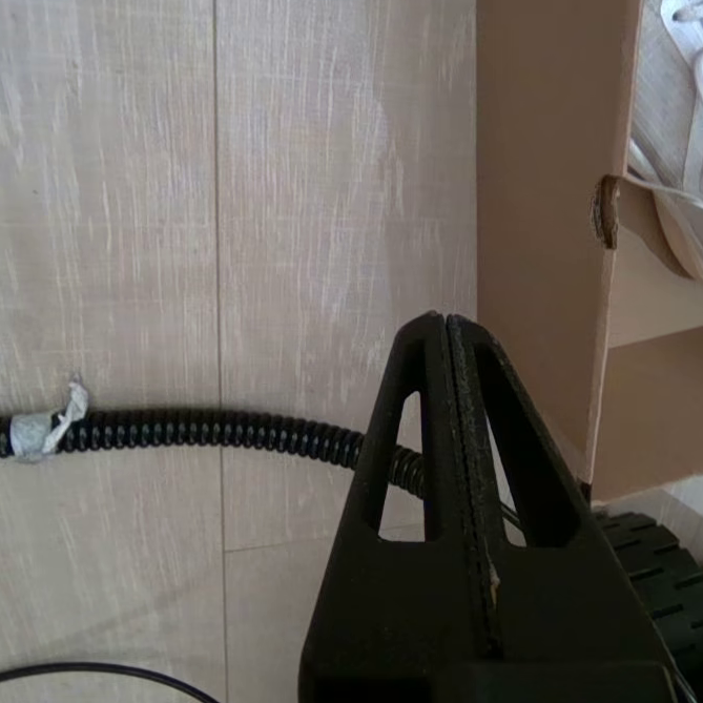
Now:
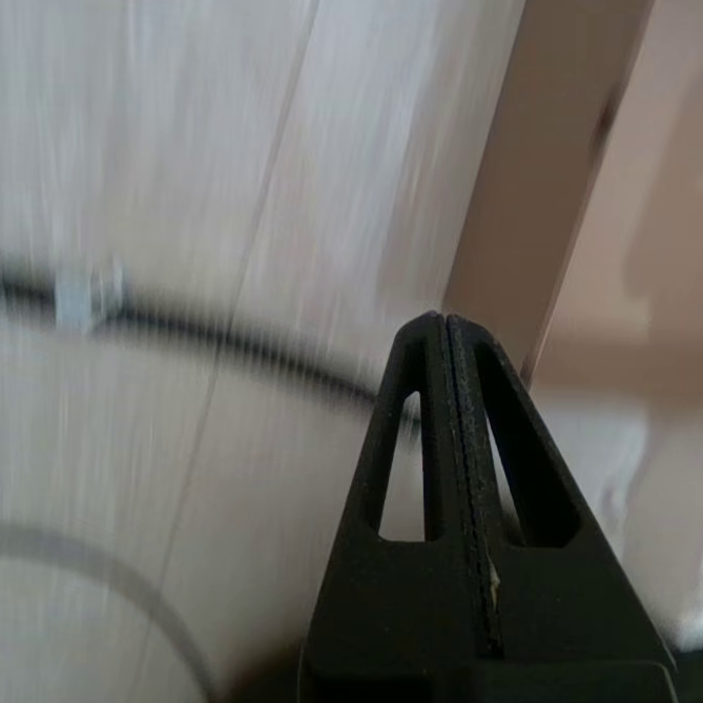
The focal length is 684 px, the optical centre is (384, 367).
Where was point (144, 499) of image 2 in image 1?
[182, 597]
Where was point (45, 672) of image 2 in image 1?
out of view
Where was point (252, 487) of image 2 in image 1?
[297, 559]
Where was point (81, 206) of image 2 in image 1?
[9, 325]
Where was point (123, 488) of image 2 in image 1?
[156, 592]
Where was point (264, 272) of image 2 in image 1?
[245, 341]
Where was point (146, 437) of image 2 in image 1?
[165, 540]
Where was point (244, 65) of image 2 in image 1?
[148, 110]
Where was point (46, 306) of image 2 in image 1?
[0, 435]
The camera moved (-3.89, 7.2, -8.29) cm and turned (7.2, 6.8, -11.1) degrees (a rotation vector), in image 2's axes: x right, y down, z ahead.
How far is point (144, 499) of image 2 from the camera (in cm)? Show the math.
In image 1: (182, 597)
Lens distortion: small
With the camera's turn undone = (182, 597) rotated by (-7.2, -6.8, 11.1) degrees = (23, 654)
Disparity in y = 654 - 499 = 155 px
Pixels from centre = 654 - 367 = 287 px
Depth = (focal length × move down - pixels from centre × move ahead) / disparity = (684 × 7.2 - 287 × (-8.29)) / 155 = (4924.8 - (-2379.23)) / 155 = 7304.03 / 155 = 47.1 cm
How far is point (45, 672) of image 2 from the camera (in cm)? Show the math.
In image 1: out of view, so can't triangulate
Depth ≈ 50.2 cm
